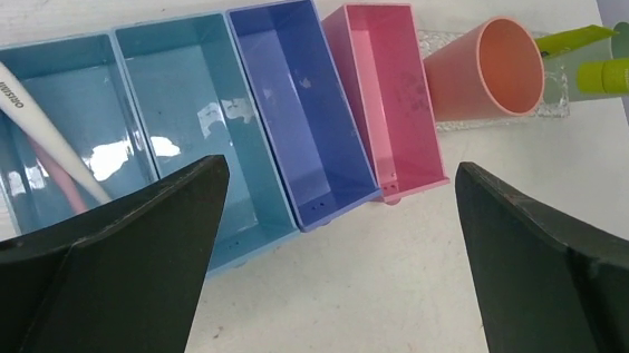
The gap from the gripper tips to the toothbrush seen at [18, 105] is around 20 centimeters.
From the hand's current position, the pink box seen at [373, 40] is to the right.
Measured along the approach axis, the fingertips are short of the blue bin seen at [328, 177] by 13 centimeters.
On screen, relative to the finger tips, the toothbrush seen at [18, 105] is higher.
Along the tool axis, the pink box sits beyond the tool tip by 27 centimeters.
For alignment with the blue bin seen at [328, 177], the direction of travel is left.
